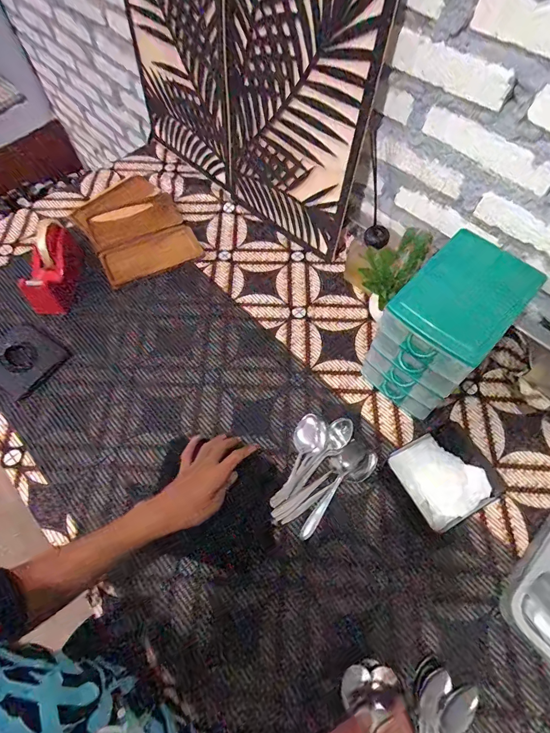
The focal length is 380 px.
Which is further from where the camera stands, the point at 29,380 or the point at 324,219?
the point at 324,219

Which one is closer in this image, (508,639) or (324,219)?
(508,639)

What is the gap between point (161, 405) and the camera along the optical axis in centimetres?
65.7

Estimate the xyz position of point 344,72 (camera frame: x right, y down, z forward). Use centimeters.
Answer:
(10.4, -44.0, 57.0)

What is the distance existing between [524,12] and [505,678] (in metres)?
0.768

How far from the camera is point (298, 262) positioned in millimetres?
815

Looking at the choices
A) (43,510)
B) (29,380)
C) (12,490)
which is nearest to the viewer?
(43,510)

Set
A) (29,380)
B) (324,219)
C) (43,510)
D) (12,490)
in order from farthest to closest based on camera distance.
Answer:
(12,490) → (324,219) → (29,380) → (43,510)

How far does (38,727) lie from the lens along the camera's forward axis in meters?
0.265

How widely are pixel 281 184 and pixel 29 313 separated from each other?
577mm

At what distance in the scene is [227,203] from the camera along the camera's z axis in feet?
2.956

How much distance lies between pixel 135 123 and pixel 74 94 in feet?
1.208

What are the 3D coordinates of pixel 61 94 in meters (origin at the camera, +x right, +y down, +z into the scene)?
(-0.834, -1.065, 1.494)

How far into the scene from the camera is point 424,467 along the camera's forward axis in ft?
1.831

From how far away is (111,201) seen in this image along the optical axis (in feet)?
2.904

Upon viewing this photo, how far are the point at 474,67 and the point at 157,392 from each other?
63.9cm

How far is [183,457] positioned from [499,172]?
0.592 meters

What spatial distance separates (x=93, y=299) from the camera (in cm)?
79.7

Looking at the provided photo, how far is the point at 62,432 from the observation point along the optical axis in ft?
2.105

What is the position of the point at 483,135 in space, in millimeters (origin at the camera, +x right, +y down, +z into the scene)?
(275, -305, 503)

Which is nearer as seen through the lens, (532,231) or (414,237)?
(532,231)

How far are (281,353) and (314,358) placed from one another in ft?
0.197

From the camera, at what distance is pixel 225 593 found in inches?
21.10
